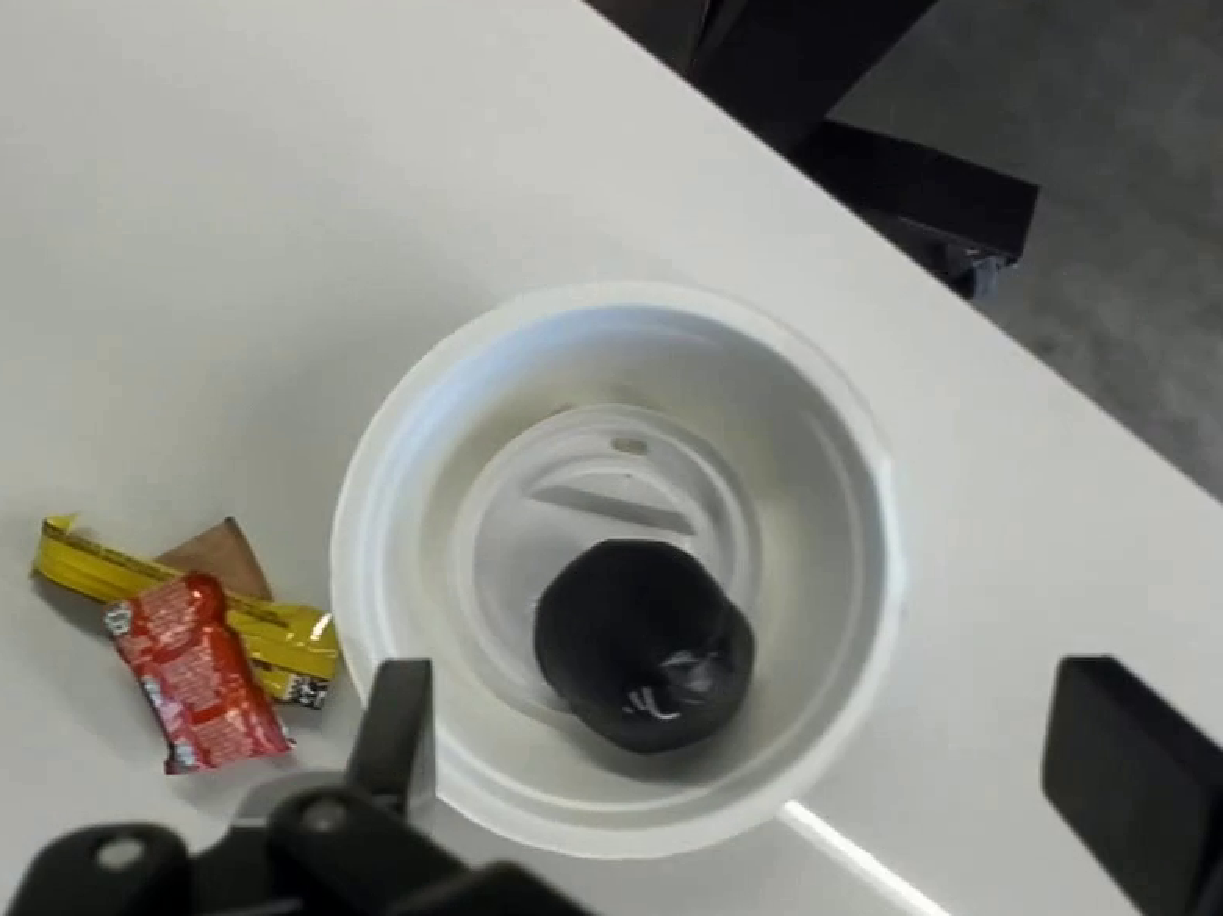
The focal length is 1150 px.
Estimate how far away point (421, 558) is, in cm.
32.5
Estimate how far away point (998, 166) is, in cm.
120.4
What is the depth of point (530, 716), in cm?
34.0
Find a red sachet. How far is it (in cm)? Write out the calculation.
Position in the image: (185, 658)
Edges: (159, 586), (230, 762)
Size in the image = sqrt((230 - 159)^2 + (762 - 586)^2) = 190 px
Real size: about 5.5 cm
Distance from the camera = focal length * real size / size in the image = 1150 * 5.5 / 190 = 33.3 cm
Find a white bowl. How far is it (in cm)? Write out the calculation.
Position in the image: (665, 349)
Edges: (575, 286), (655, 856)
Size in the image = sqrt((655 - 575)^2 + (856 - 286)^2) = 576 px
Real size: about 15.2 cm
Distance from the camera = focal length * real size / size in the image = 1150 * 15.2 / 576 = 30.3 cm
